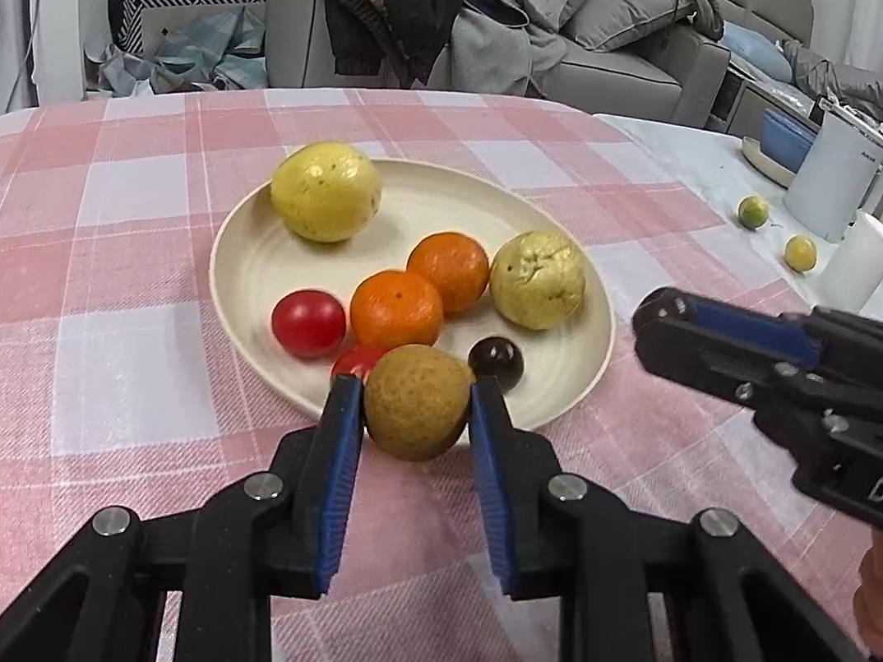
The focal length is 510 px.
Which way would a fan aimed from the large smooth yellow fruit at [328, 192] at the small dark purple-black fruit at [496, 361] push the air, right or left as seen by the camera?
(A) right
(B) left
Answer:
A
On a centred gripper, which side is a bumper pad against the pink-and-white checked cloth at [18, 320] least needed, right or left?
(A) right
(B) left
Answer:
A
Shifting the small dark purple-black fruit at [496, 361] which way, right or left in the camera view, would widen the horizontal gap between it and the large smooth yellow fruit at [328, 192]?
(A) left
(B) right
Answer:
B
